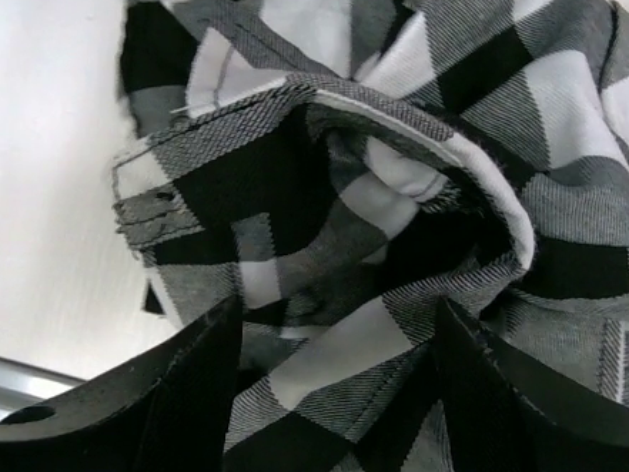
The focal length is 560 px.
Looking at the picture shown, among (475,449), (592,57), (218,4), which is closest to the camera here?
(475,449)

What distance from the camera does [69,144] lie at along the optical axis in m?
0.271

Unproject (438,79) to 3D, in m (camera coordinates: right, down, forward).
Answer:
(0.038, -0.048, 0.168)

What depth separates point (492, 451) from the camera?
0.093 m

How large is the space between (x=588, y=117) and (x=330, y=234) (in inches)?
3.43

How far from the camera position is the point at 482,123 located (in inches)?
6.39

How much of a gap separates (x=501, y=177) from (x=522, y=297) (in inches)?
1.58

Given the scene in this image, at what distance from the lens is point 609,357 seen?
15.4 centimetres

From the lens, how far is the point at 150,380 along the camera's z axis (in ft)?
0.306

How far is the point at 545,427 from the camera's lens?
71mm

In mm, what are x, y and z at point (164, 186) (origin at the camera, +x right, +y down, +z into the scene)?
(-45, -15, 171)

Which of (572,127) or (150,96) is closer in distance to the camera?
(572,127)

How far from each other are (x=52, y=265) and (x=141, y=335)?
0.054m

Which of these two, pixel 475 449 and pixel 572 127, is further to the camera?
pixel 572 127

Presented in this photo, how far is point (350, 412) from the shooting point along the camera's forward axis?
177 mm

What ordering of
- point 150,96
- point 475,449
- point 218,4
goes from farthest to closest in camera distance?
1. point 150,96
2. point 218,4
3. point 475,449

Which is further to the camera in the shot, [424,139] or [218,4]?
[218,4]

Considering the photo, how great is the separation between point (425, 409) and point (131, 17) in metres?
0.205

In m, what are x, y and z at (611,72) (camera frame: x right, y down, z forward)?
(0.093, -0.051, 0.168)

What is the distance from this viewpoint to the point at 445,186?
0.530 feet

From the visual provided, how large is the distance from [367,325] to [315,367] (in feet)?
0.084

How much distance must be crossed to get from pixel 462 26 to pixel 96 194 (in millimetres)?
184

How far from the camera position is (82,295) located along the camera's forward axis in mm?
267
